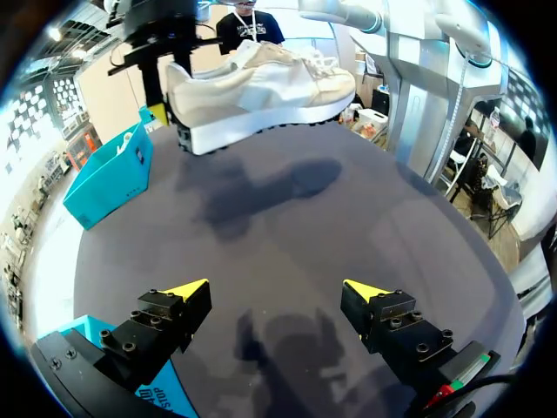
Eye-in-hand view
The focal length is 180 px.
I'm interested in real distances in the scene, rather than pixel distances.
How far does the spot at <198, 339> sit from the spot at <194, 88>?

about 312 mm

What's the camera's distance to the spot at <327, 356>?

about 173 mm

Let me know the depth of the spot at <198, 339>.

about 197 mm

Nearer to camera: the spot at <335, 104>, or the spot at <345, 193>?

the spot at <335, 104>

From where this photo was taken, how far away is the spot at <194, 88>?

about 145 mm

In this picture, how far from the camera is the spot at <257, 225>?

about 318 mm

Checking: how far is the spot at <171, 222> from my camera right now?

about 342 mm

